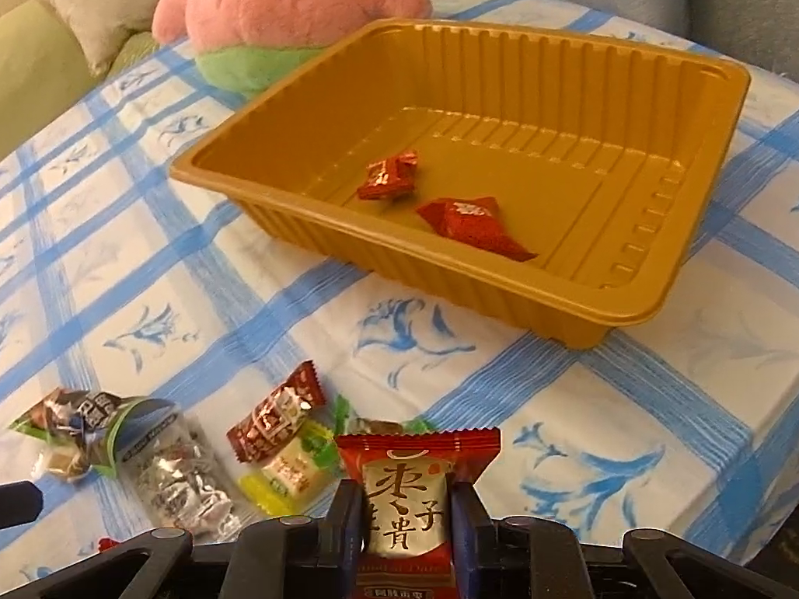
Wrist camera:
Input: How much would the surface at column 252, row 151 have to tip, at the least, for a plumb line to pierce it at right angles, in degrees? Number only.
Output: 75
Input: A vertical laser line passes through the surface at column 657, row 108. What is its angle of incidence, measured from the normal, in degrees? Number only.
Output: 75
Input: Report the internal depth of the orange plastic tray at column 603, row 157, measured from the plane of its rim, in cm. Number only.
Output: 7
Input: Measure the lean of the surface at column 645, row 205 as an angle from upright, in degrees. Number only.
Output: 89
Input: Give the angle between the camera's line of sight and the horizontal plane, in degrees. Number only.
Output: 46
